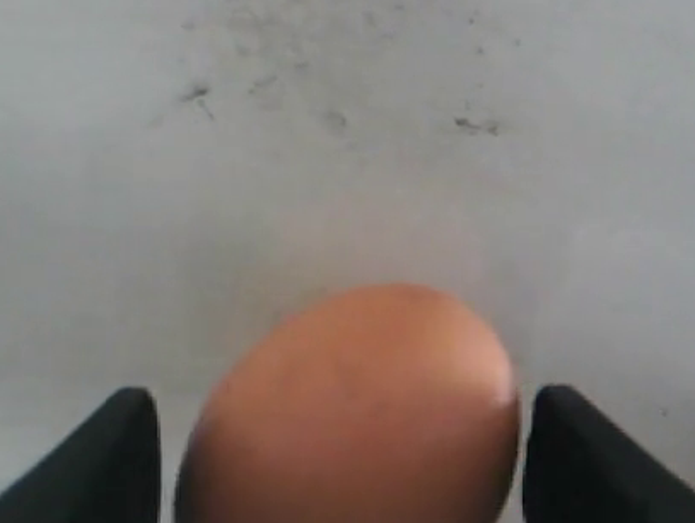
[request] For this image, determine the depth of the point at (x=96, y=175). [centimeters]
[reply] 14.0 centimeters
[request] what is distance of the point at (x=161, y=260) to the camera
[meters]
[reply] 0.145 meters
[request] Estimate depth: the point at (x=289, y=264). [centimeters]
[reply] 14.3 centimeters
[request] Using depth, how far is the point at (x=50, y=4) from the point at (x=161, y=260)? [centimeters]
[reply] 4.5 centimeters
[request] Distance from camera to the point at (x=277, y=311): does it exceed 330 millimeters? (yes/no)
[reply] no
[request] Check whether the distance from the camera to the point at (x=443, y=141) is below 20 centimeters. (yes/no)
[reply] yes
